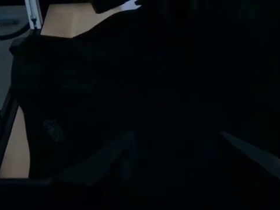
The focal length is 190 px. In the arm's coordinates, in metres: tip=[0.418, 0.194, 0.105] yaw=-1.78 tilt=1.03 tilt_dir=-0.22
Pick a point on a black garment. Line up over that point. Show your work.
Black garment: pixel (174, 87)
Going straight down, the gripper lands at: (166, 189)
Gap right in the picture ≈ 0.013 m
Gap up in the picture ≈ 0.130 m
Picture right, in the arm's axes = (cos(yaw), sin(yaw)) = (cos(-1.78), sin(-1.78)) = (-0.208, -0.978)
Picture up, in the arm's axes = (-sin(yaw), cos(yaw)) = (0.978, -0.208)
Move = gap right × picture right + gap up × picture up = 0.013 × (-0.208, -0.978) + 0.130 × (0.978, -0.208) = (0.124, -0.040) m
Goal = tip + move = (0.418, 0.194) + (0.124, -0.040) = (0.542, 0.154) m
Length of the move = √(0.124² + (-0.040)²) = 0.130 m
Lined up already (within 0.02 m)? 0.130 ≥ 0.02, so no
